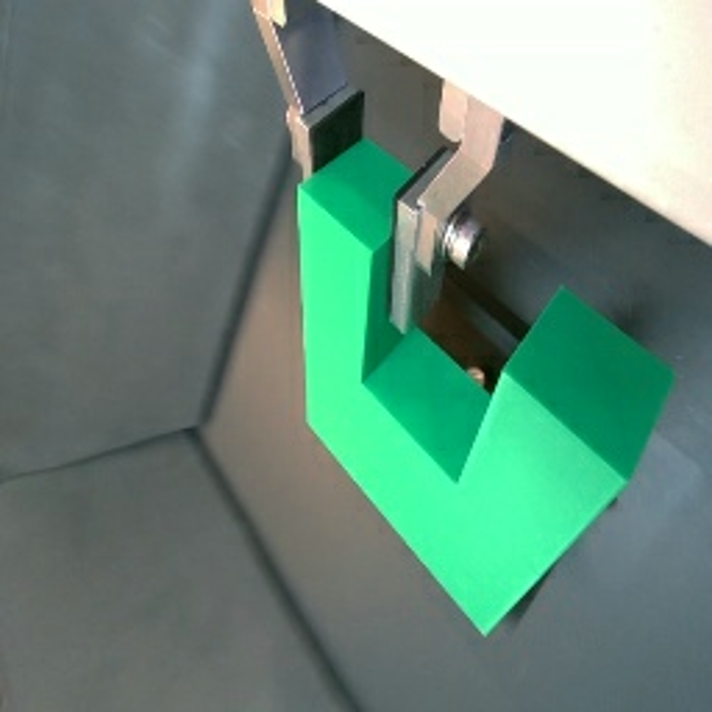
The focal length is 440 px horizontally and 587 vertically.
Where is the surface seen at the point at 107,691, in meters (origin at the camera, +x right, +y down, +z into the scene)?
(-0.183, 0.192, 0.327)

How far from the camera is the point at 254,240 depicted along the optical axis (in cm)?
35.1

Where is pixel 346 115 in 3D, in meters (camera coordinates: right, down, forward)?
(-0.001, -0.054, 0.130)

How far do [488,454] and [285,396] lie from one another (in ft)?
0.820

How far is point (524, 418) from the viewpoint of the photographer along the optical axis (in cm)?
9.7

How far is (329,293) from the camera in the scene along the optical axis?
5.31 inches

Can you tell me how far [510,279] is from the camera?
237 mm

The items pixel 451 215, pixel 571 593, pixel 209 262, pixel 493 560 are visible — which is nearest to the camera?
pixel 451 215

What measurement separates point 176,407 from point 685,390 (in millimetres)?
371

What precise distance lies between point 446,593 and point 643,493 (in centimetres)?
11.7

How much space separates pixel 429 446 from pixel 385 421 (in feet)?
0.055

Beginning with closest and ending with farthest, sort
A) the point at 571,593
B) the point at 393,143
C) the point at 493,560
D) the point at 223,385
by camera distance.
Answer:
the point at 493,560, the point at 571,593, the point at 393,143, the point at 223,385

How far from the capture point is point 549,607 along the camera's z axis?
22.8cm

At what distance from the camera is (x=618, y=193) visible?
8.09 inches

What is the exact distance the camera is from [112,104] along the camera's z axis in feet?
1.039

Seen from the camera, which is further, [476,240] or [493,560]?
[493,560]

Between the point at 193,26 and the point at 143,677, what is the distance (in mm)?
362

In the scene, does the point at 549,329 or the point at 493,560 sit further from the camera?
the point at 493,560

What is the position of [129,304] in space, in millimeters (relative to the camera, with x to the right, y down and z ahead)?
(-185, -32, 365)

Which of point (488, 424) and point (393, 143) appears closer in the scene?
point (488, 424)

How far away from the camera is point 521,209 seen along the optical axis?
0.763ft

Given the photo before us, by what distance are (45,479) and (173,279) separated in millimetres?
205

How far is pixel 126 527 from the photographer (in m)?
0.383
